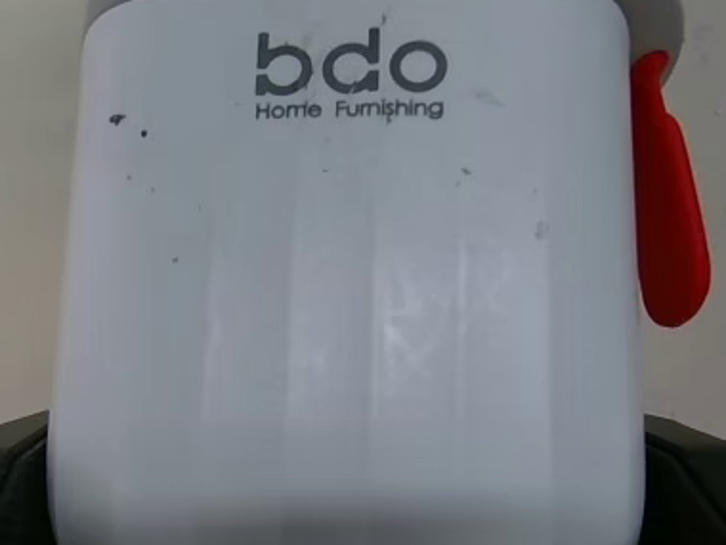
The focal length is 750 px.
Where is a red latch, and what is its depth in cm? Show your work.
Location: (671, 238)
Endpoints: (659, 52), (678, 326)
Span in pixels = √((678 - 659)² + (326 - 52)²) = 275 px
Actual span ≈ 3.1 cm
Depth = focal length × actual span / span in pixels = 750 × 3.1 / 275 = 8.5 cm
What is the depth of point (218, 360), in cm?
7.0
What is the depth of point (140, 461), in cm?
6.9
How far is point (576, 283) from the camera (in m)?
0.071
